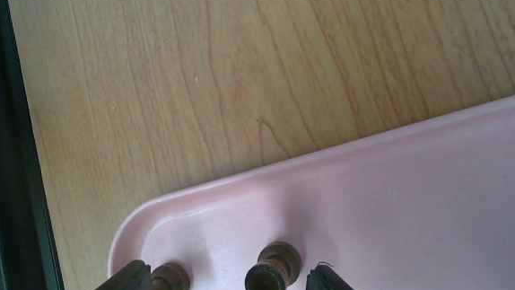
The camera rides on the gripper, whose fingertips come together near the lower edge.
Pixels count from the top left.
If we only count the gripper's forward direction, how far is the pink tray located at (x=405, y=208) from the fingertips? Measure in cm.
about 3.6 centimetres
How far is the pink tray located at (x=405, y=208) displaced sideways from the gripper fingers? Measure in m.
0.063 metres to the right
